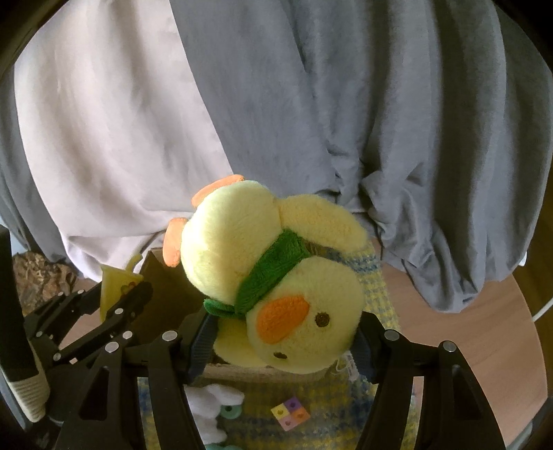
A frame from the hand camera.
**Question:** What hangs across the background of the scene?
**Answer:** Grey and off-white draped fabric

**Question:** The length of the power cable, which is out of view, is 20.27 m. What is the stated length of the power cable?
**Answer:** 20.27 m

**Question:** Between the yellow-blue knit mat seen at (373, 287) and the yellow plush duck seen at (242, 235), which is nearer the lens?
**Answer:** The yellow plush duck

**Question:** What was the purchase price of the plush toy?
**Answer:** The purchase price of the plush toy cannot be determined from the photograph.

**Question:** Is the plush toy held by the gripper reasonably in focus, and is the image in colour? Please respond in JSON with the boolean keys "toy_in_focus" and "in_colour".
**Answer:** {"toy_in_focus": true, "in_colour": true}

